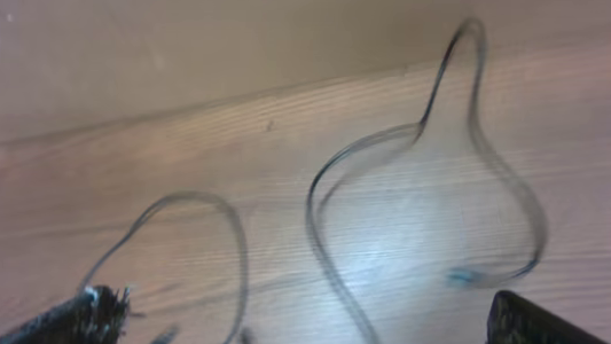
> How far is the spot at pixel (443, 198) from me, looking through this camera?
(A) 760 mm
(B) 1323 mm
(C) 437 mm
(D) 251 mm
C
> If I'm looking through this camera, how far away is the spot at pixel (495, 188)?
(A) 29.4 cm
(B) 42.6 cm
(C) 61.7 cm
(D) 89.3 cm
B
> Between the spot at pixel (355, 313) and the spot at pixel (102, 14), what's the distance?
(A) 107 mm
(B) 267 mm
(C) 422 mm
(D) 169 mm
C
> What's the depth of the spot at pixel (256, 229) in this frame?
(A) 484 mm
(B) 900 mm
A
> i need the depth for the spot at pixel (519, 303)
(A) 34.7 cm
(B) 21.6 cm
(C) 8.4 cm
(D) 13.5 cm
C
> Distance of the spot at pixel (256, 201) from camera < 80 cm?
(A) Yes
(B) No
A
